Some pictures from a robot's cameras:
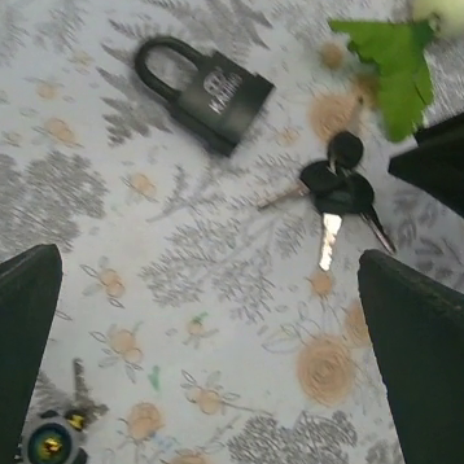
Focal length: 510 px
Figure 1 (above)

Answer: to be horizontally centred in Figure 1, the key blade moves left.
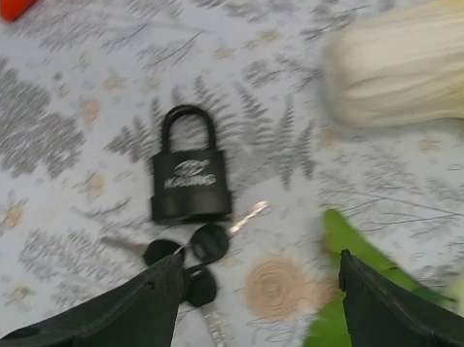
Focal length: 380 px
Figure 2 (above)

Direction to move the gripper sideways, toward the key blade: left.
